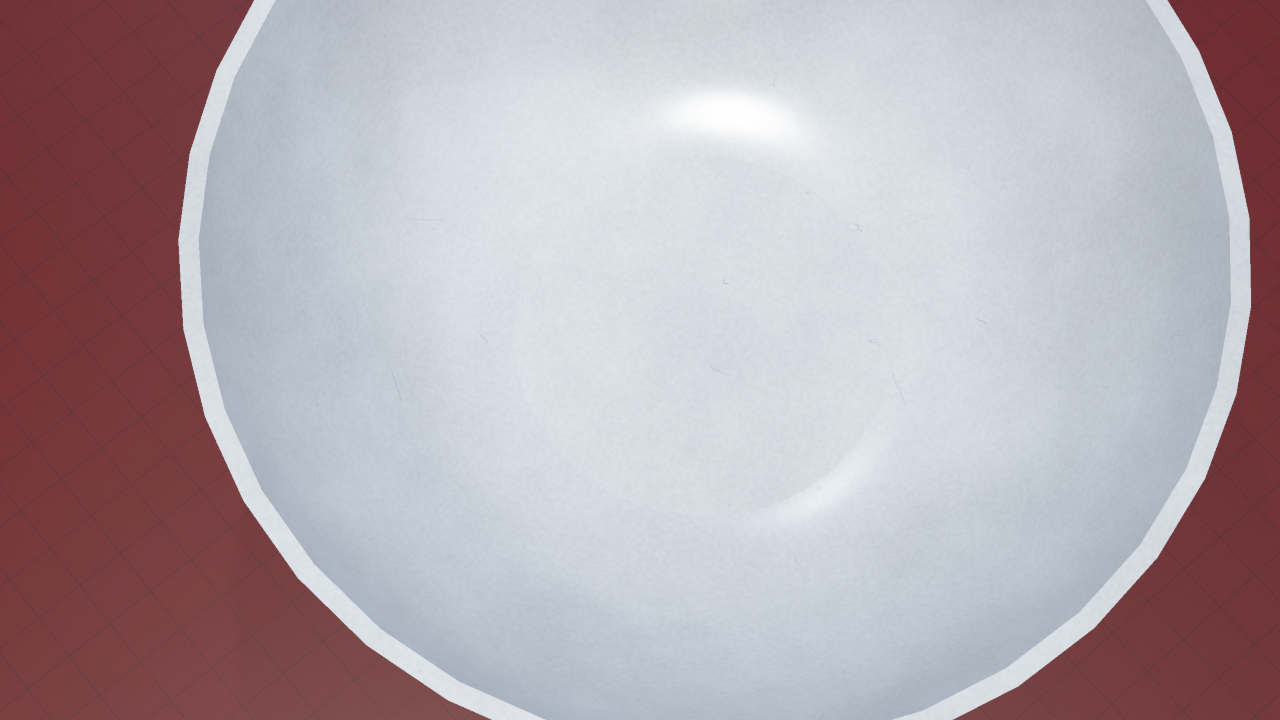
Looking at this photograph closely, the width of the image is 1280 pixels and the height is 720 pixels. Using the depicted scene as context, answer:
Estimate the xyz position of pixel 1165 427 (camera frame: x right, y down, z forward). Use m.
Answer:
(0.079, 0.010, 0.332)

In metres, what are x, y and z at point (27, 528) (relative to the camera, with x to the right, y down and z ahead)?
(-0.103, 0.028, 0.370)

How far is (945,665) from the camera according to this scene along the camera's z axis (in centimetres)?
32.5

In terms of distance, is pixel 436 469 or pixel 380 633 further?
pixel 436 469

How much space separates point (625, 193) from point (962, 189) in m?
0.058

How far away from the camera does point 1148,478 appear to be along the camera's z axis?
32.9 centimetres

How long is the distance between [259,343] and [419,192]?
48 millimetres

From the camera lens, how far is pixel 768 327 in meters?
0.378

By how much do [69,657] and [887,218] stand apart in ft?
0.516

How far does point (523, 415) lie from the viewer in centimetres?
37.2

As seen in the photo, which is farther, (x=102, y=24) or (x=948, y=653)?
(x=102, y=24)

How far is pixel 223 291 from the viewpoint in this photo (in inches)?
13.09

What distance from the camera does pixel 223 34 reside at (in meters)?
0.397

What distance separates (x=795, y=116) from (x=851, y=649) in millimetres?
99

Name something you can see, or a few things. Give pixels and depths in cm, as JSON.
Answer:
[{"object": "bowl", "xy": [716, 336], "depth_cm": 37.7}]

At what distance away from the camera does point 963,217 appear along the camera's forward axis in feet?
1.238

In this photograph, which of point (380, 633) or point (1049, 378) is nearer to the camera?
point (380, 633)

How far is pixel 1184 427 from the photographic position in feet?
1.069
